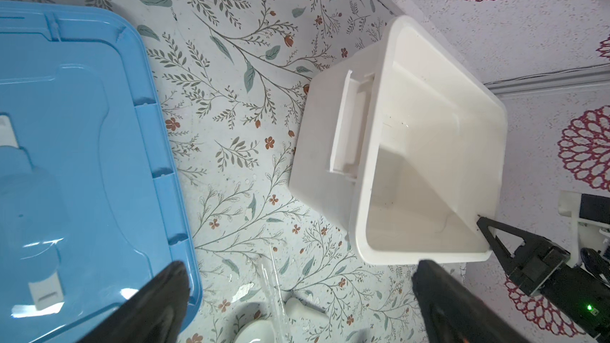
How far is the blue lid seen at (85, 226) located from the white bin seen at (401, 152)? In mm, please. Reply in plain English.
The distance from the blue lid seen at (85, 226) to the white bin seen at (401, 152) is 508mm.
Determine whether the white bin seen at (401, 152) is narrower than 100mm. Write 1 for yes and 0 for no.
0
